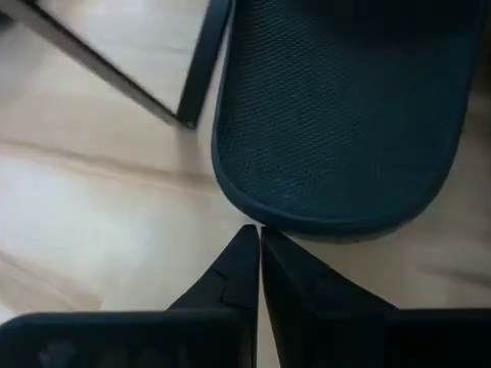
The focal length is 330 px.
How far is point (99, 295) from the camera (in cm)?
14.5
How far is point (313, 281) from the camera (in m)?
0.068
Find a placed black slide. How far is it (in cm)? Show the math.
Location: (349, 72)
Edges: (215, 118), (463, 118)
Span in pixels = 463 - 215 = 248 px
Real span ~ 8.1 cm
Depth = focal length * real span / span in pixels = 330 * 8.1 / 248 = 10.8 cm
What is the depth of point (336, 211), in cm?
10.5
